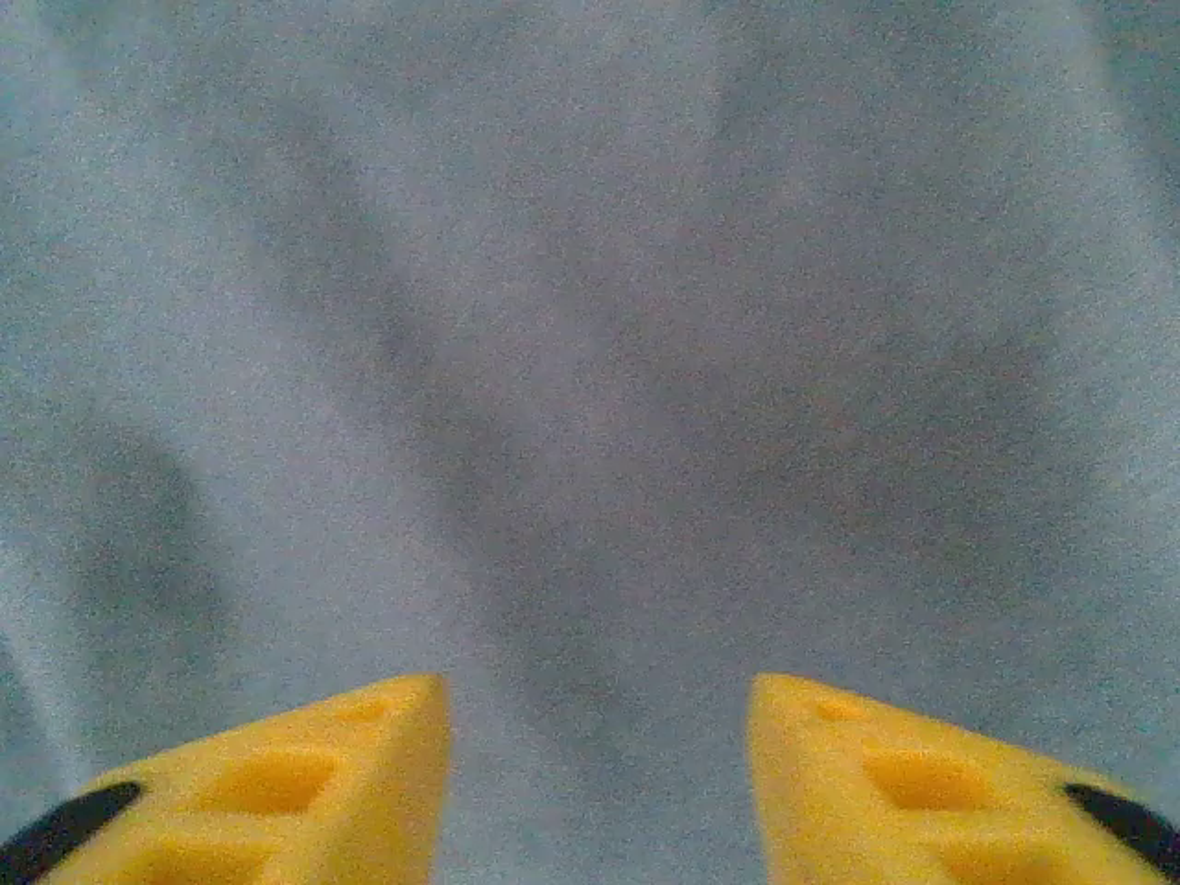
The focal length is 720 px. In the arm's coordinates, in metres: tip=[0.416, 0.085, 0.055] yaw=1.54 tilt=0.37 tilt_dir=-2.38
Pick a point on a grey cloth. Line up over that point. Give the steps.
Grey cloth: at (603, 360)
Spot straight below the gripper: (656, 595)
Gap right in the image: about -0.009 m
Gap up in the image: about 0.042 m
Image right, in the arm's axes = (cos(yaw), sin(yaw)) = (cos(1.54), sin(1.54)) = (0.031, 1.000)
Image up, in the arm's axes = (-sin(yaw), cos(yaw)) = (-1.000, 0.031)
Move = gap right * image right + gap up * image up = -0.009 * (0.031, 1.000) + 0.042 * (-1.000, 0.031) = (-0.042, -0.008) m
New position = tip + move = (0.416, 0.085) + (-0.042, -0.008) = (0.374, 0.077) m
Distance to move = sqrt((-0.042)^2 + (-0.008)^2) = 0.043 m
Lined up to begin with (within 0.02 m)? 0.043 >= 0.02, so no
